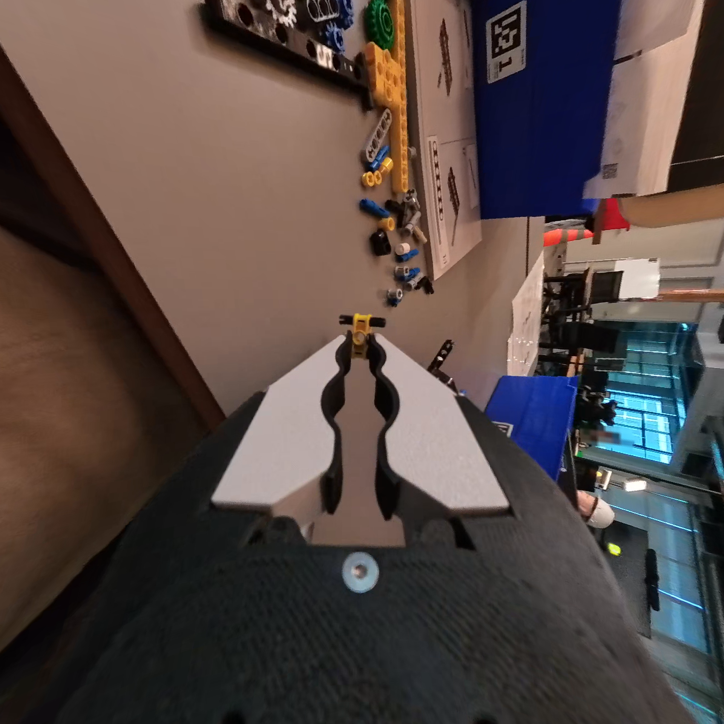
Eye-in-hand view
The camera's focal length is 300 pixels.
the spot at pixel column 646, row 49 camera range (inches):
8.1
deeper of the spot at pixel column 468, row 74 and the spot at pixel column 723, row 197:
spot at pixel column 723, row 197
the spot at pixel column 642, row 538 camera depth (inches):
194.1
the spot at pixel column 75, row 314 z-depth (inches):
4.7
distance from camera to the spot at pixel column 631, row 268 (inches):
182.9
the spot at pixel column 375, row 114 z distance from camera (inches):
7.0
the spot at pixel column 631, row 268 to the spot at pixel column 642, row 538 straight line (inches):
170.5
